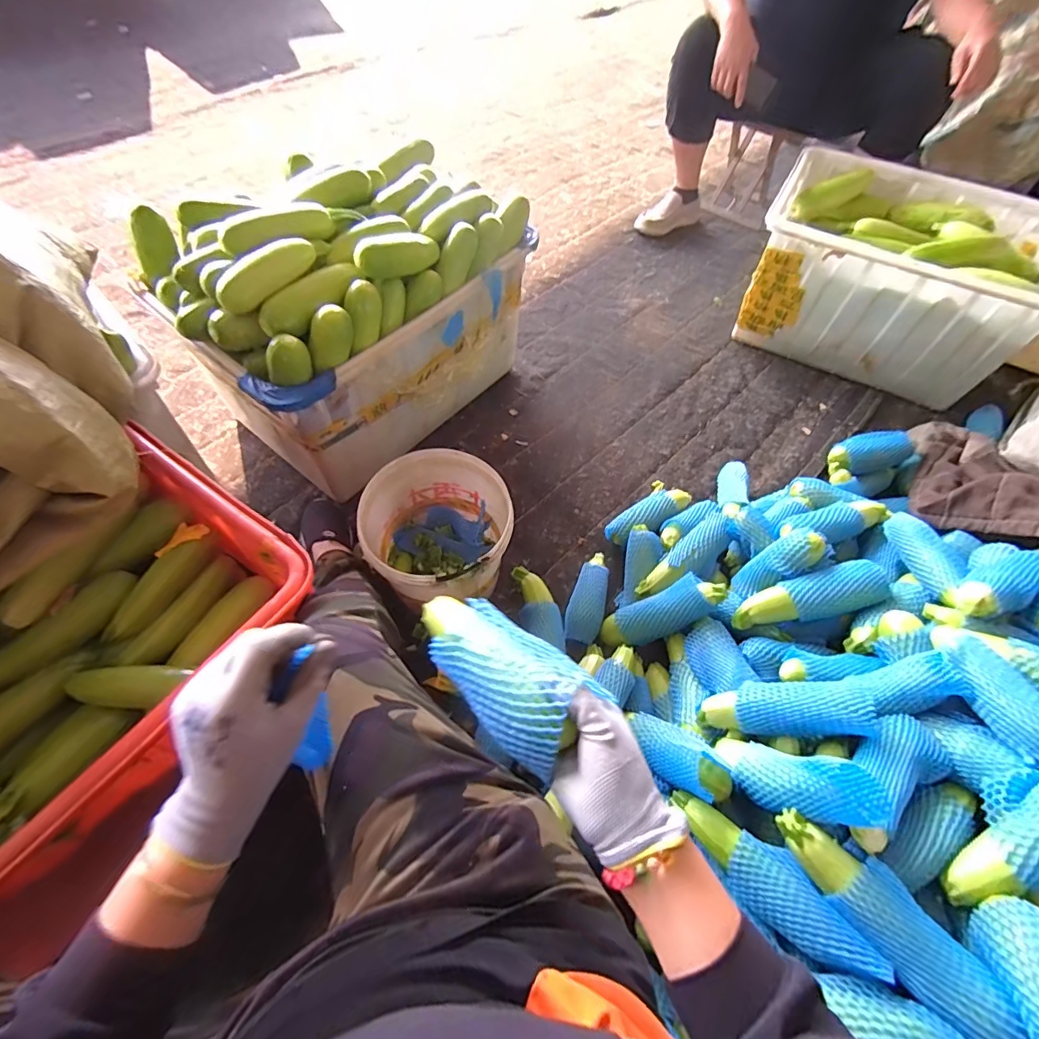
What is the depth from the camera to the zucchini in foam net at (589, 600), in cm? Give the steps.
Edges: (602, 553), (571, 642)
Actual span across the view: about 19.0 cm
Apparent span = sqrt((602 - 571)^2 + (642 - 553)^2) = 94 px
Focal length: about 500 px
Depth = focal length * actual span / apparent span = 500 * 19.0 / 94 = 101.1 cm
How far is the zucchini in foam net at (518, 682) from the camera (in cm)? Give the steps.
Edges: (422, 613), (568, 741)
Actual span across the view: about 18.2 cm
Apparent span = sqrt((568 - 422)^2 + (741 - 613)^2) = 194 px
Depth = focal length * actual span / apparent span = 500 * 18.2 / 194 = 46.9 cm
